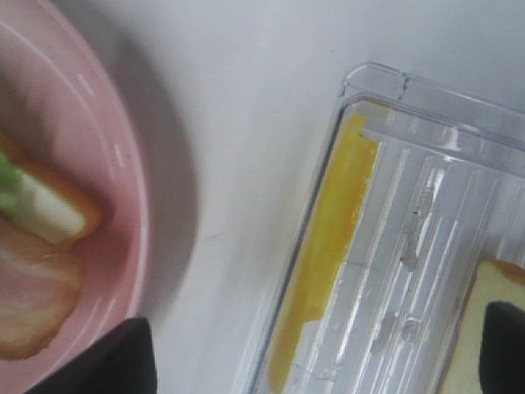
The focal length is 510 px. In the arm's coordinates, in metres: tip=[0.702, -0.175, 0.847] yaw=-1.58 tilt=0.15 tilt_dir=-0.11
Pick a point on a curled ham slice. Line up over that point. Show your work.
Curled ham slice: at (32, 278)
Going straight down, the gripper lands at: (300, 236)
Gap right in the picture ≈ -0.094 m
Gap up in the picture ≈ -0.005 m
Picture right, in the arm's axes = (cos(yaw), sin(yaw)) = (cos(-1.58), sin(-1.58)) = (-0.009, -1.000)
Picture up, in the arm's axes = (-sin(yaw), cos(yaw)) = (1.000, -0.009)
Move = gap right · picture right + gap up · picture up = -0.094 · (-0.009, -1.000) + (-0.005) · (1.000, -0.009) = (-0.004, 0.094) m
Goal = tip + move = (0.702, -0.175) + (-0.004, 0.094) = (0.698, -0.081) m
Distance to move = √((-0.004)² + 0.094²) = 0.094 m
Lined up already (within 0.02 m)? 0.094 ≥ 0.02, so no
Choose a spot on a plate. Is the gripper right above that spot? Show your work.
Plate: at (50, 93)
Going straight down, the gripper lands at: (300, 236)
Gap right in the picture ≈ -0.098 m
Gap up in the picture ≈ 0.059 m
Picture right, in the arm's axes = (cos(yaw), sin(yaw)) = (cos(-1.58), sin(-1.58)) = (-0.009, -1.000)
Picture up, in the arm's axes = (-sin(yaw), cos(yaw)) = (1.000, -0.009)
Move = gap right · picture right + gap up · picture up = -0.098 · (-0.009, -1.000) + 0.059 · (1.000, -0.009) = (0.060, 0.097) m
Goal = tip + move = (0.702, -0.175) + (0.060, 0.097) = (0.762, -0.078) m
Distance to move = √(0.060² + 0.097²) = 0.114 m
Lined up (within 0.02 m)? 0.114 ≥ 0.02, so no
